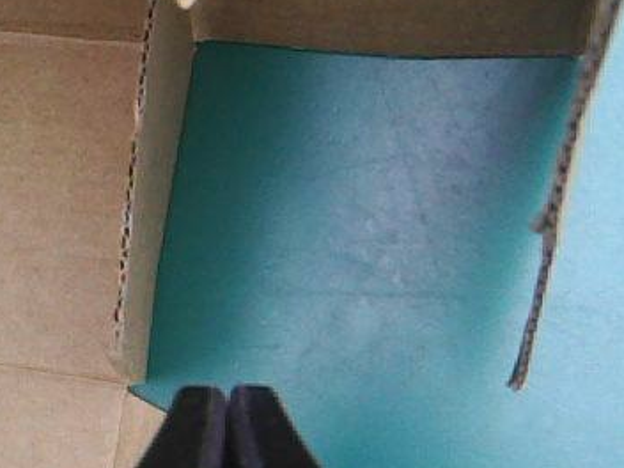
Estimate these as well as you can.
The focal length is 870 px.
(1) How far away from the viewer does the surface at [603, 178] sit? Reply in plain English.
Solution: The surface at [603, 178] sits about 9.1 inches away.
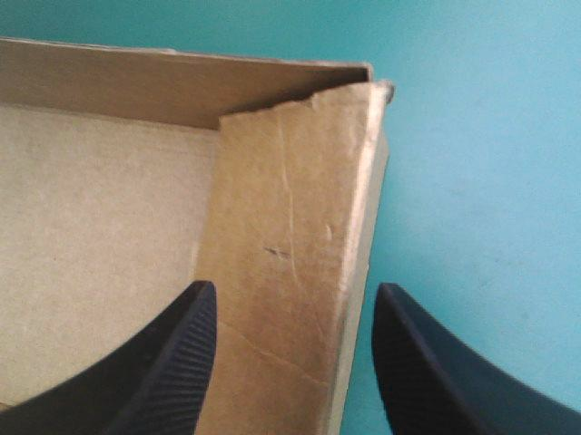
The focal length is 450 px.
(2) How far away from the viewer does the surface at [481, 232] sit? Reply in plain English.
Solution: The surface at [481, 232] sits about 8.6 inches away.
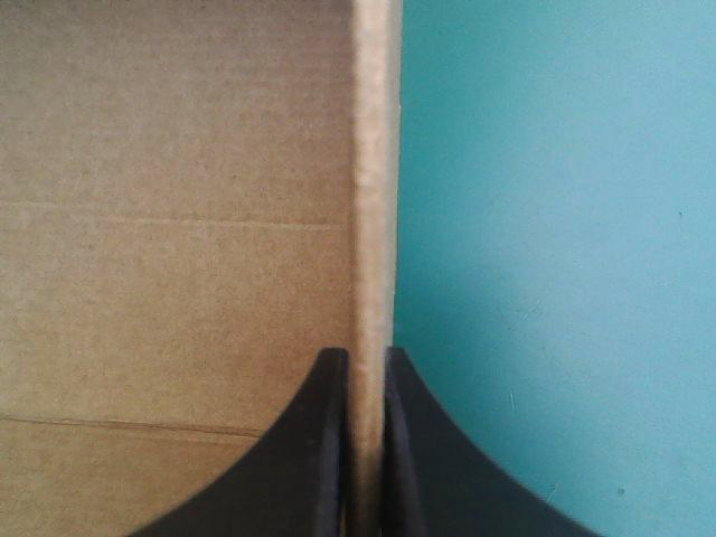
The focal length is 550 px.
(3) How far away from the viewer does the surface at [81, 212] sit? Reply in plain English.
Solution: The surface at [81, 212] sits about 7.1 inches away.
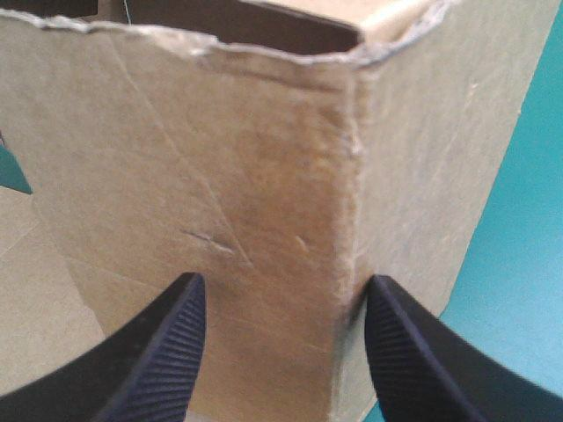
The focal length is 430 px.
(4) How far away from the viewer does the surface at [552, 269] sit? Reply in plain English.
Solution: The surface at [552, 269] sits about 9.3 inches away.
